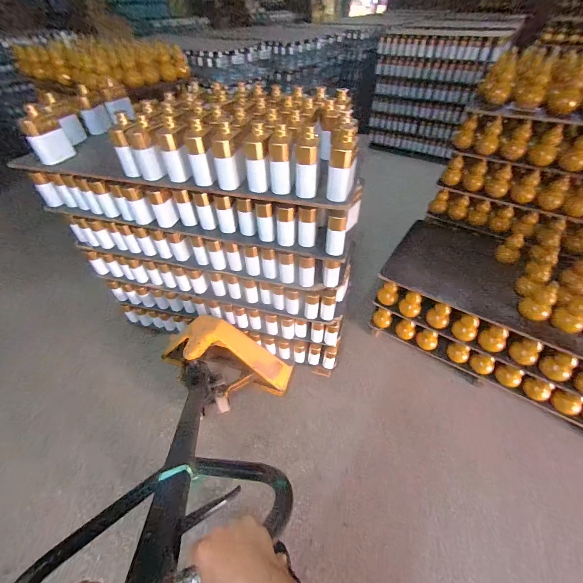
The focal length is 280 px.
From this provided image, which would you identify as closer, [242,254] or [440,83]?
[242,254]

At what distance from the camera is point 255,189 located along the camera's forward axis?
0.808m

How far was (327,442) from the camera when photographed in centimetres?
123.1

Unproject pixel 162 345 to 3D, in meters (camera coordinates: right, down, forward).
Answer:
(-0.699, 0.294, 1.545)

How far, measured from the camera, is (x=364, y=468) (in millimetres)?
1167

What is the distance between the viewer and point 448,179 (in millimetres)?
1524

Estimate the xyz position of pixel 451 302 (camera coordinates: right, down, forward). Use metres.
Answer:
(0.704, 0.049, 1.244)

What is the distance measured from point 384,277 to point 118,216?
1.132 metres

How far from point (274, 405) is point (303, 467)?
27.5 centimetres

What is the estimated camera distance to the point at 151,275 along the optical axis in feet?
4.028

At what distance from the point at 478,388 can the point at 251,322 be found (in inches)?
43.35

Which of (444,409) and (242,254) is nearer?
(242,254)

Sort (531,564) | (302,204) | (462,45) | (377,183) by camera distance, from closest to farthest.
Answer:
(302,204), (531,564), (462,45), (377,183)

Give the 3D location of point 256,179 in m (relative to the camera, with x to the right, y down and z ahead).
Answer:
(-0.095, -0.310, 0.781)

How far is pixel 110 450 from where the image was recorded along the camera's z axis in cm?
125.8

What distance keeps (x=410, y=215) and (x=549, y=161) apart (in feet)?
4.784

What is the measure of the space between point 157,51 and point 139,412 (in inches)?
74.07

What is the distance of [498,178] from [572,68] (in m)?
0.465

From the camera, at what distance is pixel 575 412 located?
1167 millimetres

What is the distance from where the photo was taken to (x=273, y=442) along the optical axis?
4.051 ft

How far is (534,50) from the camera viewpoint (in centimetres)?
126.2

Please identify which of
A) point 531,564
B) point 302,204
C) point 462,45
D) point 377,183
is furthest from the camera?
point 377,183

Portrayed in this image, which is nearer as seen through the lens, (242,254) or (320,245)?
(320,245)
